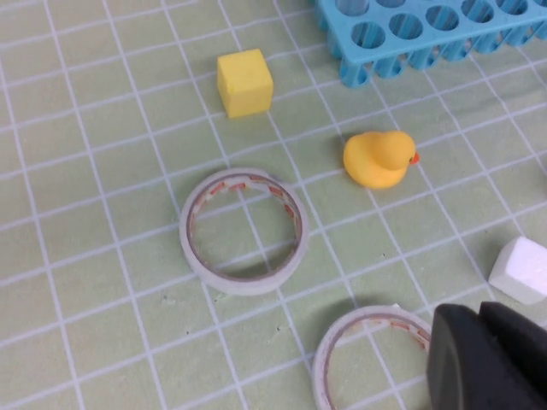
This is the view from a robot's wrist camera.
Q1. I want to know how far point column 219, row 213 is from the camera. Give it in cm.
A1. 40.2 centimeters

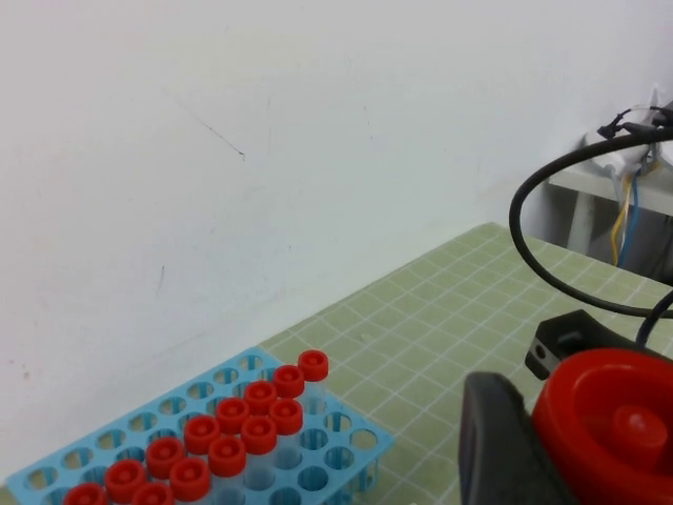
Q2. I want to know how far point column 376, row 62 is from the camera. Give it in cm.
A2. 73.7 centimeters

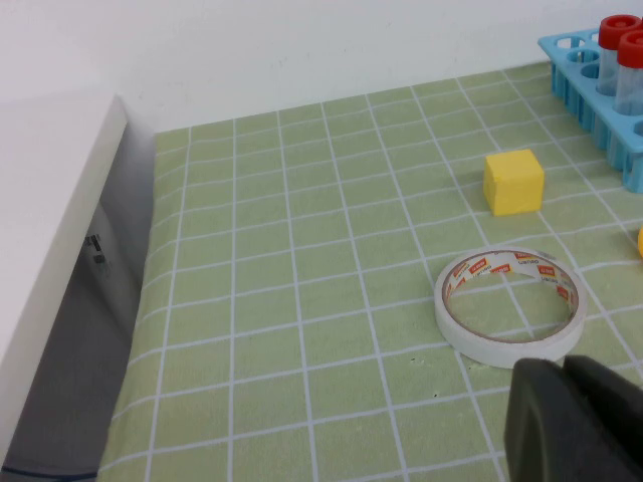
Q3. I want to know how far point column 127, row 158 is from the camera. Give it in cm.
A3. 71.7 centimeters

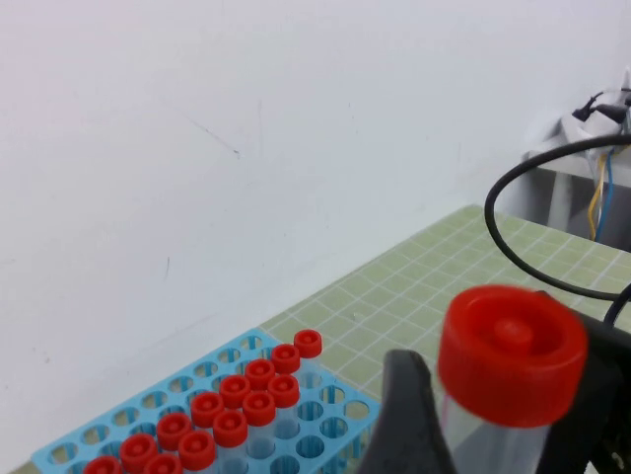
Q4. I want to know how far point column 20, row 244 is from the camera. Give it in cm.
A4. 51.7 centimeters

